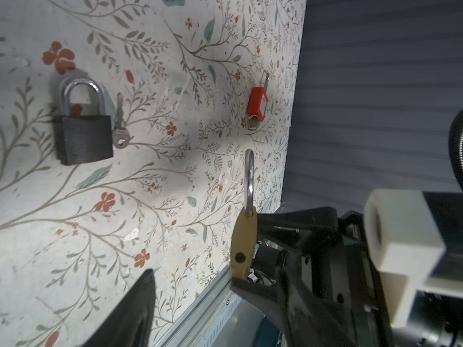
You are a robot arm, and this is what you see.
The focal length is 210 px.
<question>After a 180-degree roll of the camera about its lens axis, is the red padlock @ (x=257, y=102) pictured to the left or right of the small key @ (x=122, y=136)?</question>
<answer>left</answer>
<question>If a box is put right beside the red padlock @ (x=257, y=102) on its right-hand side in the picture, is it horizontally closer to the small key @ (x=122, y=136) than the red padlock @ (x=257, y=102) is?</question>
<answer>no</answer>
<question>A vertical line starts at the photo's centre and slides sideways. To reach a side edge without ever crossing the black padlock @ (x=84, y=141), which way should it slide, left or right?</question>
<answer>right</answer>
